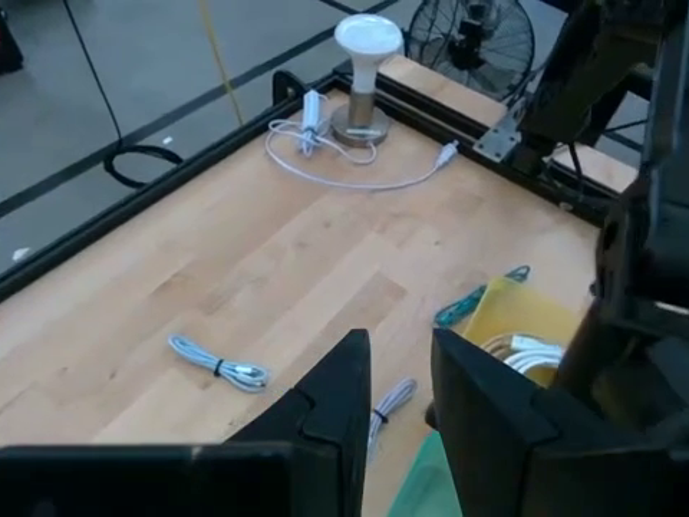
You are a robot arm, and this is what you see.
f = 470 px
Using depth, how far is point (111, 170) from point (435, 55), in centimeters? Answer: 141.6 cm or so.
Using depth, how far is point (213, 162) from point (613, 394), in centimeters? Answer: 60.7 cm or so.
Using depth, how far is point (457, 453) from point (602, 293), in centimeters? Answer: 20.7 cm or so.
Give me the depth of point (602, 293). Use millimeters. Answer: 252 mm from the camera.
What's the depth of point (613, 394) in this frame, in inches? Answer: 8.8 in.
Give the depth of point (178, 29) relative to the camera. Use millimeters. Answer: It's 2477 mm away.
